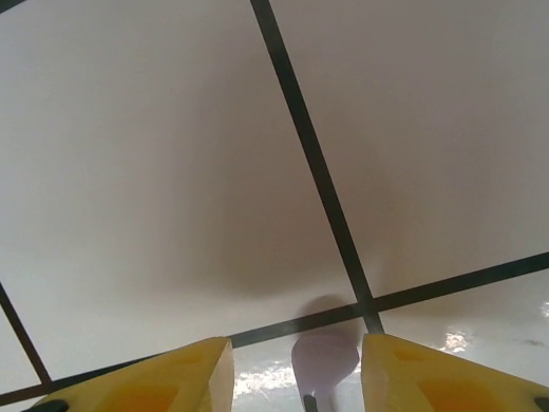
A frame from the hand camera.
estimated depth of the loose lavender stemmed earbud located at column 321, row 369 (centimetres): 9.8
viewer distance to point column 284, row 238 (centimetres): 10.3
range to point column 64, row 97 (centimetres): 10.5
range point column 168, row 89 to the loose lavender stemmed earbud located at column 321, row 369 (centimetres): 7.6
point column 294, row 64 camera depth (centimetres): 9.3
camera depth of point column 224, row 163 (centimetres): 10.1
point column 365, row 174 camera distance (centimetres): 9.6
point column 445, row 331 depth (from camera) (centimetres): 10.1
